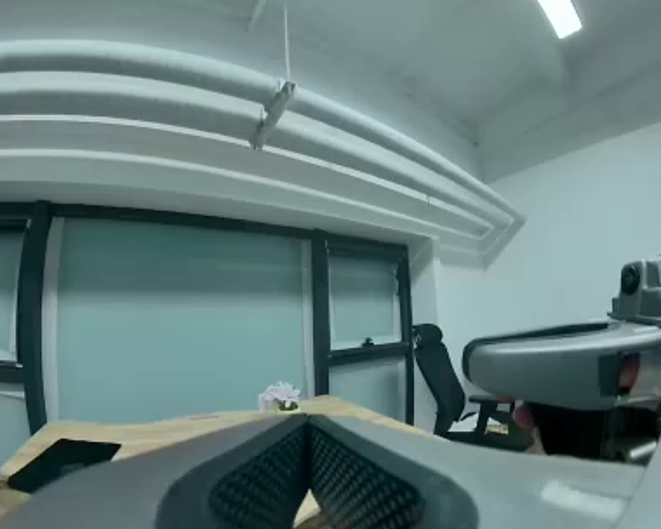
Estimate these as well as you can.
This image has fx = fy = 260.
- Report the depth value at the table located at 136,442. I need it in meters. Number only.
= 0.63
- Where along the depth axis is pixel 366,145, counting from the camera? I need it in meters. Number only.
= 1.38
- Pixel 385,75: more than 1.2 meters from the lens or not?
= yes
